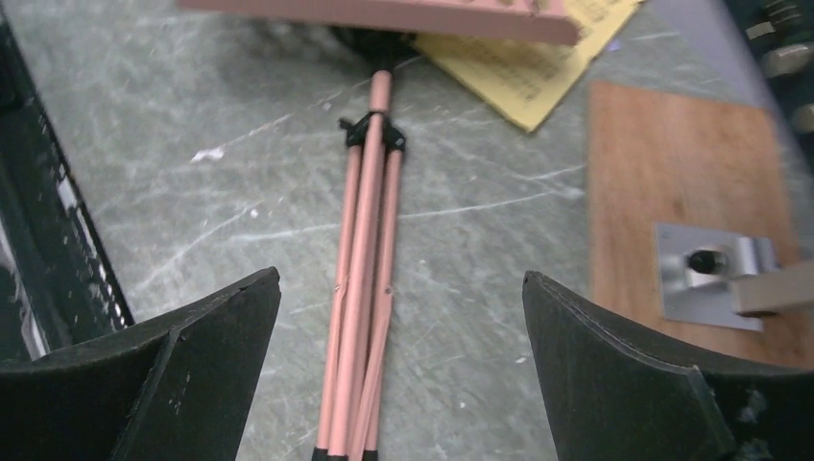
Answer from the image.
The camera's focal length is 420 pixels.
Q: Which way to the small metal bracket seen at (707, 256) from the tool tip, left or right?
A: right
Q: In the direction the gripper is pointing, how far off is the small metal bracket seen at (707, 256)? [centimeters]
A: 14.0
